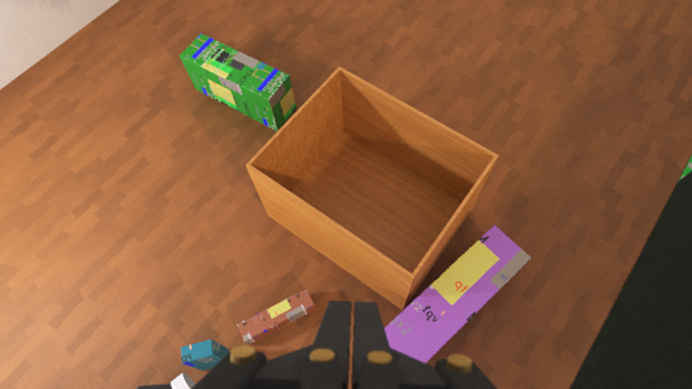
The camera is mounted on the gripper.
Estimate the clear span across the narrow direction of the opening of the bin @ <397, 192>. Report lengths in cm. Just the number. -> 14.9
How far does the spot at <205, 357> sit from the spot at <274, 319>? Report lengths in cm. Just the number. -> 8.1
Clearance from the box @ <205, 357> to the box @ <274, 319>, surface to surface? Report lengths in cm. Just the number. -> 2.1
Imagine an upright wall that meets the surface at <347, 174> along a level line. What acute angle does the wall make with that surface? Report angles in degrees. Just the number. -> 90
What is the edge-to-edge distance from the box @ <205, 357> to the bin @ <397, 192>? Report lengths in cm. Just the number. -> 14.5
